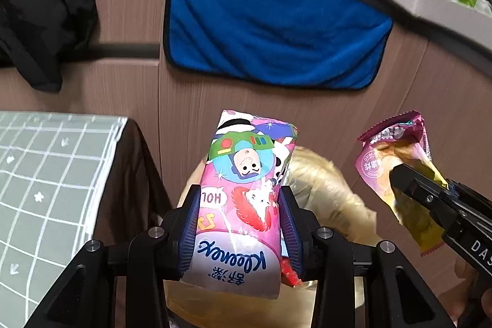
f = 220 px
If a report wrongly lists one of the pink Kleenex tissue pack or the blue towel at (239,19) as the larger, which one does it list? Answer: The pink Kleenex tissue pack.
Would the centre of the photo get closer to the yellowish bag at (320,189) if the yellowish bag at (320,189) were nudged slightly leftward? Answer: Yes.
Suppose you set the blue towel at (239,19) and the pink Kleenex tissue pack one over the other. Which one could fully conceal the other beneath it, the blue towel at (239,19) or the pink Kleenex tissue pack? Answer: The blue towel.
